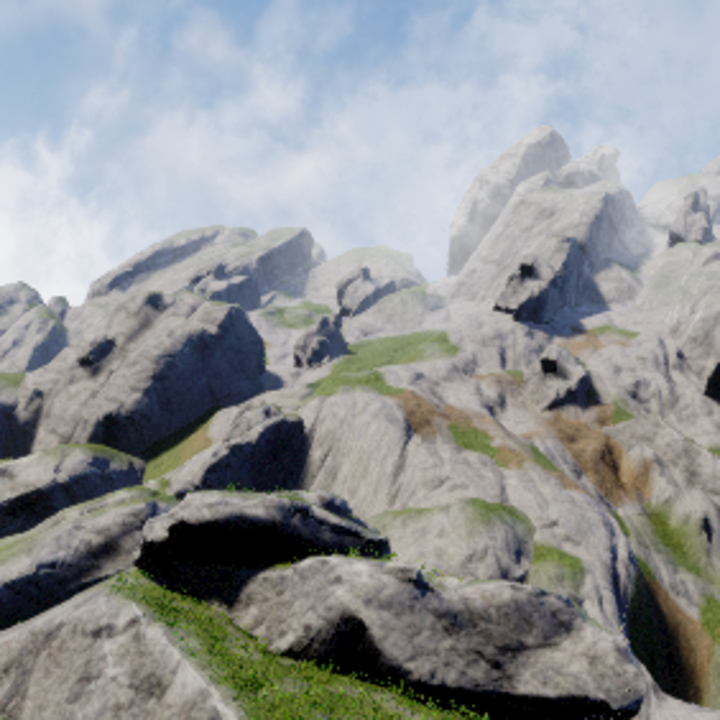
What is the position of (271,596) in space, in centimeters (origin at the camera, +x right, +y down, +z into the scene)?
(-342, 876, 3026)

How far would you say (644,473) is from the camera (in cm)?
6689

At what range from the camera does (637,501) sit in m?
64.5

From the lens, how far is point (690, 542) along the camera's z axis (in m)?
61.4

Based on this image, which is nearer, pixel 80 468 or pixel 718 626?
pixel 718 626

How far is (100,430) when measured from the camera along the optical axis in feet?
224

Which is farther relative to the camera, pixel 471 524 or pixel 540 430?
pixel 540 430

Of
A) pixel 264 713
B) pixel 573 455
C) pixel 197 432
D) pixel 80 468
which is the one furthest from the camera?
pixel 197 432

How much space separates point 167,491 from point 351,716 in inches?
1154

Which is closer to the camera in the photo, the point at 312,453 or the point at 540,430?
the point at 312,453

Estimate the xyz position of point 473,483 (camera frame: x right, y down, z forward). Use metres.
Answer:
(7.04, 8.03, 54.08)

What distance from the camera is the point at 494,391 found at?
244 feet

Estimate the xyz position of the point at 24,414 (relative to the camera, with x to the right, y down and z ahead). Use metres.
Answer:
(-29.80, 4.87, 69.45)

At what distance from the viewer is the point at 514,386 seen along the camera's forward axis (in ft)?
251

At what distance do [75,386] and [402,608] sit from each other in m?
51.1

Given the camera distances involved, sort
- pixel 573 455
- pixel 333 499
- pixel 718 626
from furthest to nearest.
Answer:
pixel 573 455
pixel 718 626
pixel 333 499

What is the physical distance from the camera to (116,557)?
1698 inches

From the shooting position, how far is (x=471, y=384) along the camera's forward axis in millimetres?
74682

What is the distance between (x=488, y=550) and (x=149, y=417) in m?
37.0

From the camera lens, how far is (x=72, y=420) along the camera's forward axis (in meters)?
69.7

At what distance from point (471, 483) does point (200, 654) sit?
30.6 m

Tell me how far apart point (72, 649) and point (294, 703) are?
26.9 ft

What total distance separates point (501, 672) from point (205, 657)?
1113cm
